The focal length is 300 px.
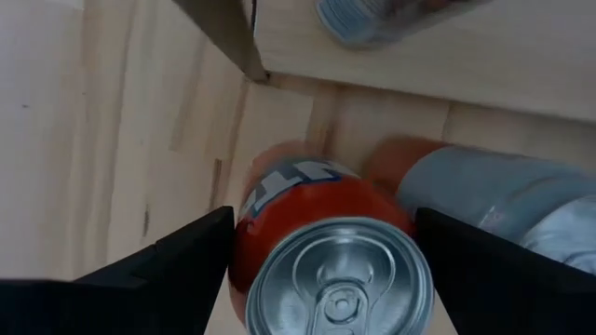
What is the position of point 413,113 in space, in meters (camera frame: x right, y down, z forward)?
(0.075, -0.038, 0.199)

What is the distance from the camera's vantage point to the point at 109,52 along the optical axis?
0.172 meters

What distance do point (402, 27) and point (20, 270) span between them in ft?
0.850

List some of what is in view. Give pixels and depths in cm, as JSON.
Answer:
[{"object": "orange can", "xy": [325, 270], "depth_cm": 8.3}]

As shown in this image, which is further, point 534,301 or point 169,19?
point 169,19

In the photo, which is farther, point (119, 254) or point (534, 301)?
point (119, 254)

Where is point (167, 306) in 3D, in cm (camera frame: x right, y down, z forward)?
(-2.8, 2.9, 6.3)

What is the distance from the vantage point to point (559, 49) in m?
0.159

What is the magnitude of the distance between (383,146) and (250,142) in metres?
0.088

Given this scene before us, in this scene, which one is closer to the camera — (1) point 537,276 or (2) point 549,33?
(1) point 537,276

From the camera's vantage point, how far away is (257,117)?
0.621 ft

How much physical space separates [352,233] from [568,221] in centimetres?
6.9

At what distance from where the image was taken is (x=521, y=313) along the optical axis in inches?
2.50

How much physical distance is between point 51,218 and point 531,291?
0.785 ft

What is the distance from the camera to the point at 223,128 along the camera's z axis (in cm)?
18.8

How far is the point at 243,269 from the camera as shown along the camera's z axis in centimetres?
8.7

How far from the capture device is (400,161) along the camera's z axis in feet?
0.581

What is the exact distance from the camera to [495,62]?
15.6 centimetres
